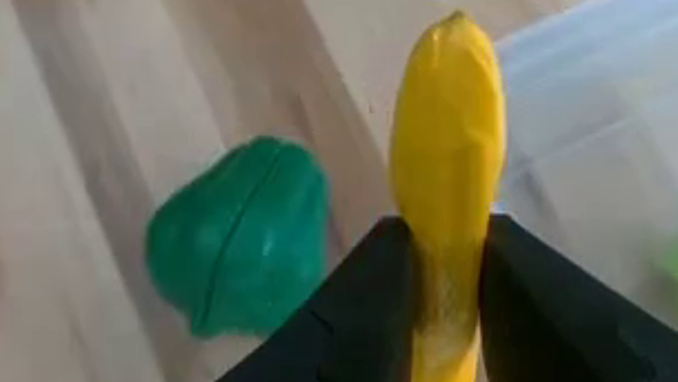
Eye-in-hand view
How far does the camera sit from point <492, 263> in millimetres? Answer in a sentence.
From the lens, point <492, 263> is about 91 mm away.
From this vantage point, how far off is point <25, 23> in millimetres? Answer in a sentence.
Looking through the camera, point <25, 23> is about 236 mm away.
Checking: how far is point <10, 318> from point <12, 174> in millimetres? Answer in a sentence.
distance from point <10, 318> to point <12, 174> is roughly 43 mm
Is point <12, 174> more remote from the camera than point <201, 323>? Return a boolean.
true
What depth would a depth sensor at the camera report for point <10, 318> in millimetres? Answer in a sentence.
The distance from the camera to point <10, 318> is 218 mm.
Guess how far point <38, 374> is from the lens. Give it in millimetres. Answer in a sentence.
Point <38, 374> appears at a camera distance of 216 mm.
